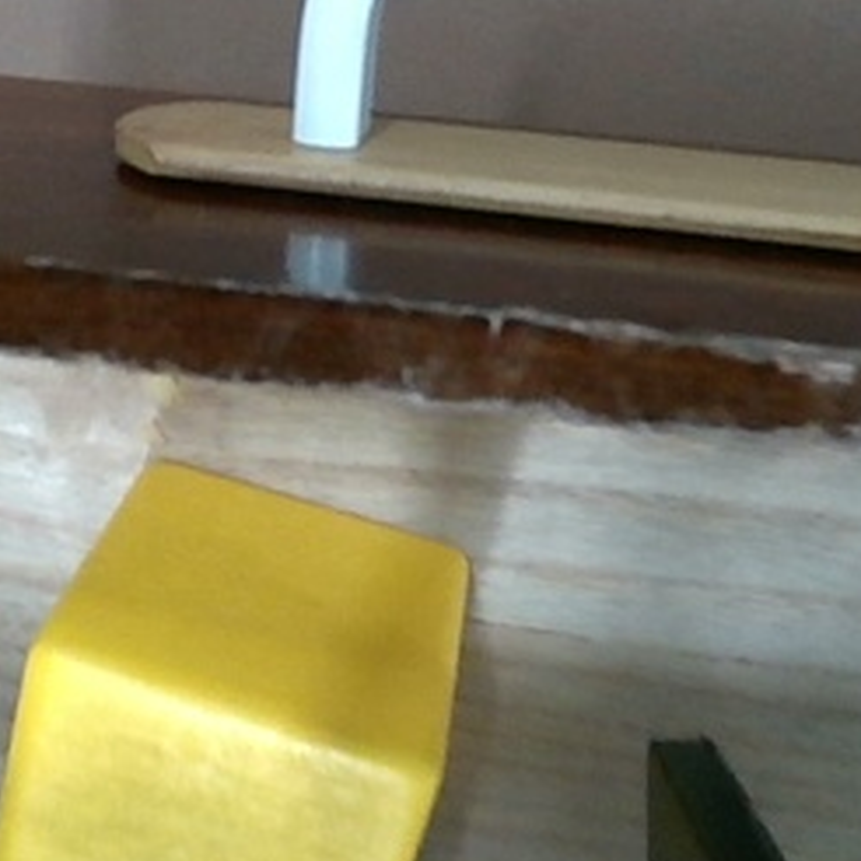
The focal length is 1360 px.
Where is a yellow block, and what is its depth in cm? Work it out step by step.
Pixel: (229, 757)
Opposite edges: (22, 690), (427, 814)
Span in the image = √((427 - 22)² + (814 - 690)²) = 424 px
Real span ≈ 4.8 cm
Depth = focal length · real span / span in the image = 1360 · 4.8 / 424 = 15.4 cm
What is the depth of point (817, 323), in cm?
11.7
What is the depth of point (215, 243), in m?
0.13
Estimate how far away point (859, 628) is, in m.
0.19
